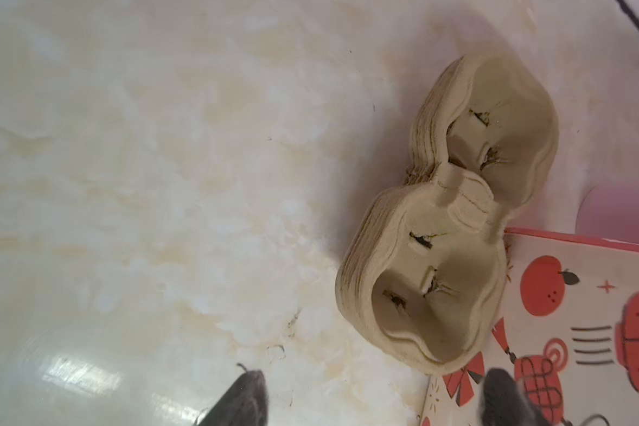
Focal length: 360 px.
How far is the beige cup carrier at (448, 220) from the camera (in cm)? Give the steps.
Real size: about 21.1 cm
Opposite edges: (390, 355), (518, 62)
Apparent size = sqrt((518 - 390)^2 + (355 - 62)^2) = 320 px
Distance from the camera = focal length * real size / apparent size = 360 * 21.1 / 320 = 23.7 cm
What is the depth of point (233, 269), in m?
0.262
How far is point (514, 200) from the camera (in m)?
0.275
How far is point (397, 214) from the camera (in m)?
0.225
